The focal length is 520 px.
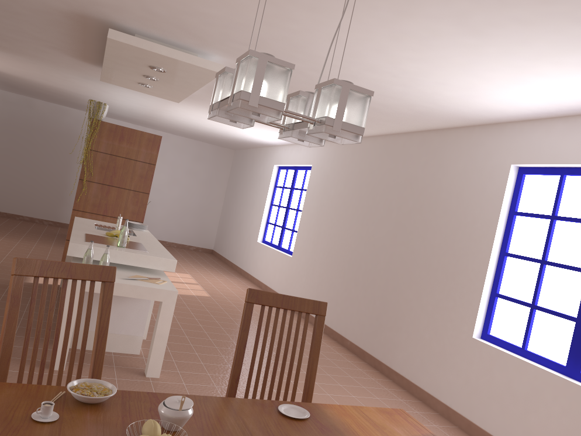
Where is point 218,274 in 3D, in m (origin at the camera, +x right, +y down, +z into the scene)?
(-1.29, 1.01, 9.29)

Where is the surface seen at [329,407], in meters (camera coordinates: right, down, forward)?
(0.14, 0.67, 1.85)

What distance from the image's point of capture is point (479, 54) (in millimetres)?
2943

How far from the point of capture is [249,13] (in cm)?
311

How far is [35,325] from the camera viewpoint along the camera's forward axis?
4322 millimetres

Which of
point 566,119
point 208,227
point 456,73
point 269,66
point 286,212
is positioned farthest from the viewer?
point 208,227

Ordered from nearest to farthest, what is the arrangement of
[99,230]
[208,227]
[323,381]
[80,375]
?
[80,375] < [323,381] < [99,230] < [208,227]

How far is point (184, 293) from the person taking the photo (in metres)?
6.99

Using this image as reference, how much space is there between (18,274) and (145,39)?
9.84 feet

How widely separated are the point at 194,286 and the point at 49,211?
198 inches

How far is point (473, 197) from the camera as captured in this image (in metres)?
4.50

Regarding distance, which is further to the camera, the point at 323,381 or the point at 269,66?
the point at 323,381

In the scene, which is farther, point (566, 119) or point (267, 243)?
point (267, 243)

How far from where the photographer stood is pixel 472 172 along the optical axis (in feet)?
15.0

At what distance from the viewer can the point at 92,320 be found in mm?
4016

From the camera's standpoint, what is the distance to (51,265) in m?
1.72

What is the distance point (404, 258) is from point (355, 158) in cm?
183

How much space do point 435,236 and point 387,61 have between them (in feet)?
6.63

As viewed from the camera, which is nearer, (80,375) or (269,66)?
(269,66)

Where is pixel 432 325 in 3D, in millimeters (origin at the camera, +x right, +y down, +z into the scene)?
(1275, 970, 4658)

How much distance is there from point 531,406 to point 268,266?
554 centimetres

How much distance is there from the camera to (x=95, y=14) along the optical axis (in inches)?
152

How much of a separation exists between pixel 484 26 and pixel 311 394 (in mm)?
1944
